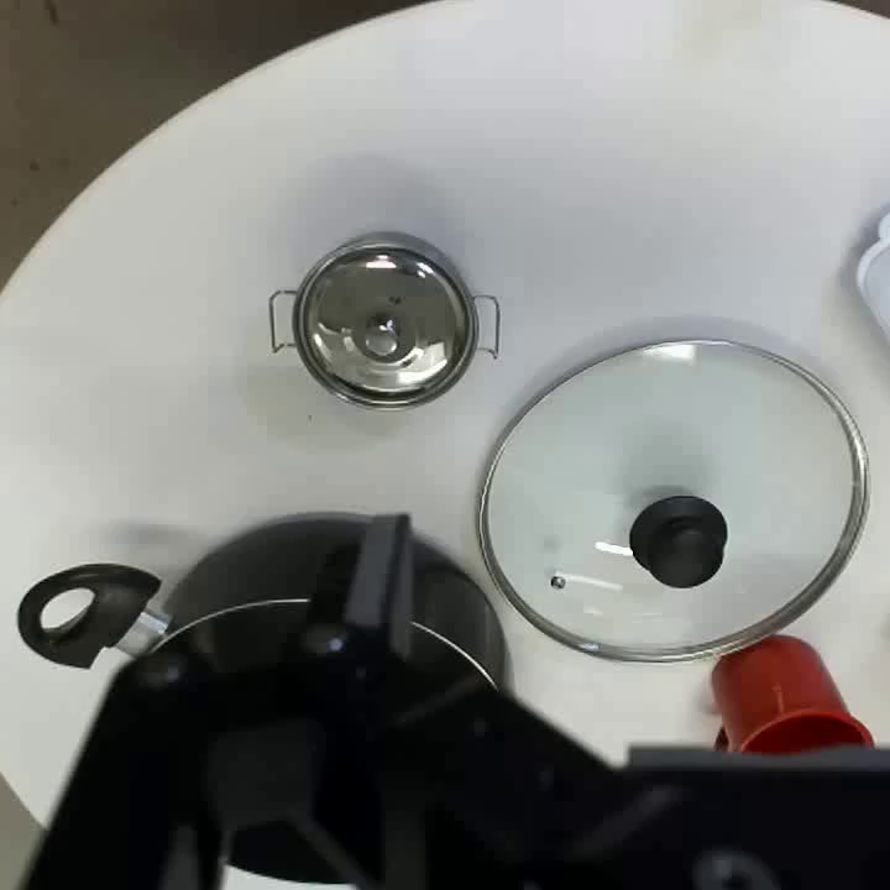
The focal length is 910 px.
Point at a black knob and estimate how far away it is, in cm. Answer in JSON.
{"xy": [679, 527], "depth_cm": 55.2}
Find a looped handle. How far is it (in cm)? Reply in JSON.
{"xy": [124, 585], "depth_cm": 49.5}
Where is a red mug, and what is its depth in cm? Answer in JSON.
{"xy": [778, 700], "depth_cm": 60.3}
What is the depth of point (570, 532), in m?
0.61
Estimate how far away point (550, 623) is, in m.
0.65
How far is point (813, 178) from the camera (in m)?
0.50
